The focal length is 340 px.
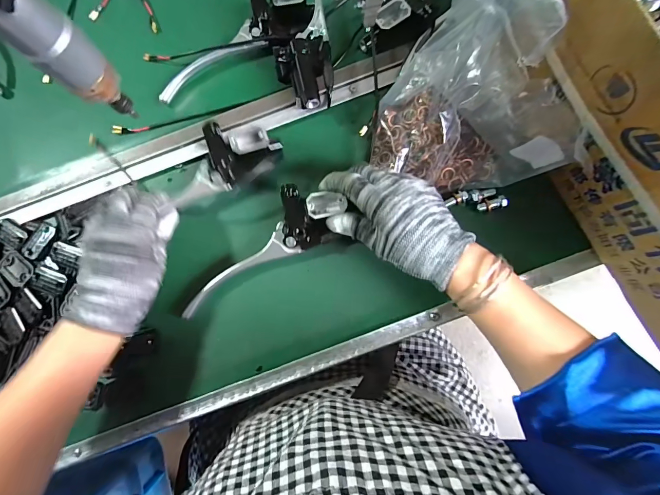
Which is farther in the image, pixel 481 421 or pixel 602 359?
pixel 481 421

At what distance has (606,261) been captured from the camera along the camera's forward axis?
1.171 feet

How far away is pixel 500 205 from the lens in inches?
14.46

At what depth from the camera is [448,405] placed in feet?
1.29

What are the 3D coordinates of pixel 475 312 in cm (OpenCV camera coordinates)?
(11.7, 5.2, 29.6)

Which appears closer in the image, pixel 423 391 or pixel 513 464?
pixel 513 464

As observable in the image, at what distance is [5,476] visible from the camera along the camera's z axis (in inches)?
9.56

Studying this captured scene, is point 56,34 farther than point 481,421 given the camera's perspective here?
No

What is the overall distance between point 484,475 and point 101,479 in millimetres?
539

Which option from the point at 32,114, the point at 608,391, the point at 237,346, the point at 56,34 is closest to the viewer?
the point at 56,34

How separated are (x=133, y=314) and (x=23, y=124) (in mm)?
346

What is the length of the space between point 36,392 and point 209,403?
14.7 centimetres

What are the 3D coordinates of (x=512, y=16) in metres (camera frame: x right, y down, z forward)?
(0.143, -0.183, 0.271)

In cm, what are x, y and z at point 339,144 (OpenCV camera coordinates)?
(0.9, -12.0, 39.0)

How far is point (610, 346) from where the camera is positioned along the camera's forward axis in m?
0.29

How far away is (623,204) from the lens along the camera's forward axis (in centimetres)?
30.7

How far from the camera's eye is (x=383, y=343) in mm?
360

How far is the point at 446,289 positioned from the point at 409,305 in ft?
0.21

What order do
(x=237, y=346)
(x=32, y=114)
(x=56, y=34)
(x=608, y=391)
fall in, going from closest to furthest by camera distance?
(x=56, y=34), (x=608, y=391), (x=237, y=346), (x=32, y=114)

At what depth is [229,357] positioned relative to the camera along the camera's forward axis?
0.36m

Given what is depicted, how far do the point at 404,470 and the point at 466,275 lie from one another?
149 millimetres

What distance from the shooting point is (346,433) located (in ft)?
0.79

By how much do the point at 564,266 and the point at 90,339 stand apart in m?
0.46
